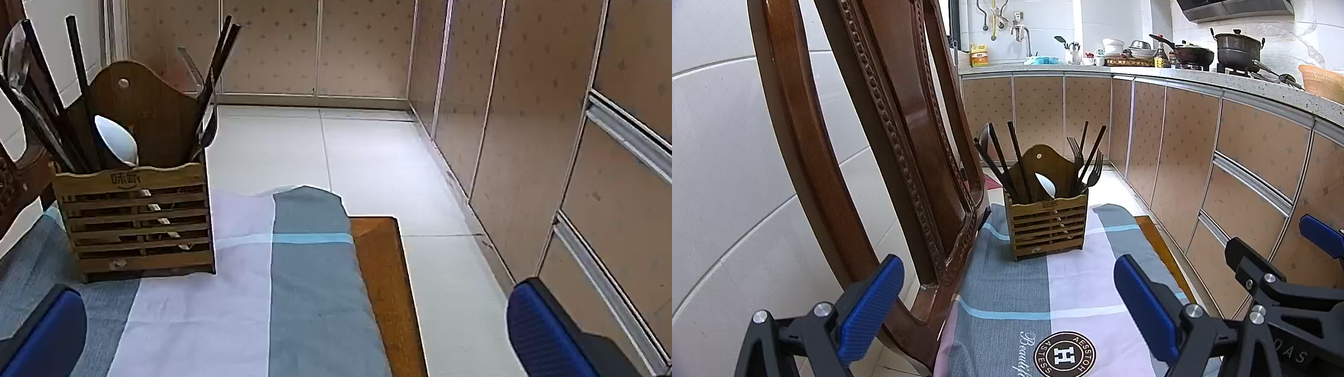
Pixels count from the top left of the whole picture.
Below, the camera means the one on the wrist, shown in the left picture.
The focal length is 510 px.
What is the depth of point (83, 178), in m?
0.406
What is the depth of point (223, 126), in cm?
183.4
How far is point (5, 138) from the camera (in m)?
1.020
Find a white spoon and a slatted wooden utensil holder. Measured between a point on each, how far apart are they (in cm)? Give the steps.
White spoon: at (116, 139), depth ≈ 39.9 cm
Slatted wooden utensil holder: at (134, 216), depth ≈ 43.3 cm
Offset across the image ≈ 6.8 cm
Depth offset = 43.3 - 39.9 = 3.4 cm
Distance = sqrt(offset across the image^2 + depth offset^2) = sqrt(6.8^2 + 3.4^2) = 7.6 cm
